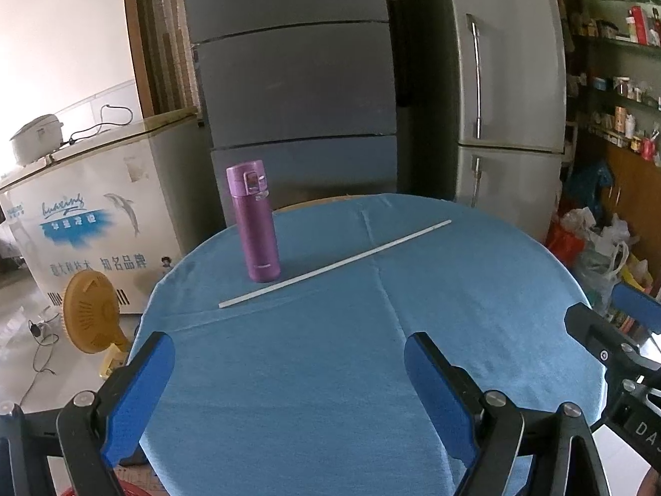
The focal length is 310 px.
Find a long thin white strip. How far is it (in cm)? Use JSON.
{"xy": [335, 264], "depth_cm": 57.6}
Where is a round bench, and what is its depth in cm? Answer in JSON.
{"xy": [461, 307], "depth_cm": 43.1}
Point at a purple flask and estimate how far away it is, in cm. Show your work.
Position in the image: (254, 221)
Endpoints: (237, 226), (272, 219)
Apparent span = √((272 − 237)² + (226 − 219)²) = 36 px
Actual span ≈ 6.0 cm
Depth = focal length × actual span ÷ apparent span = 310 × 6.0 ÷ 36 = 51.7 cm
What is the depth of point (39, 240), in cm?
111.8
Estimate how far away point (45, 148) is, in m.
1.008
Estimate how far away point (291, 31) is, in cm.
67.4
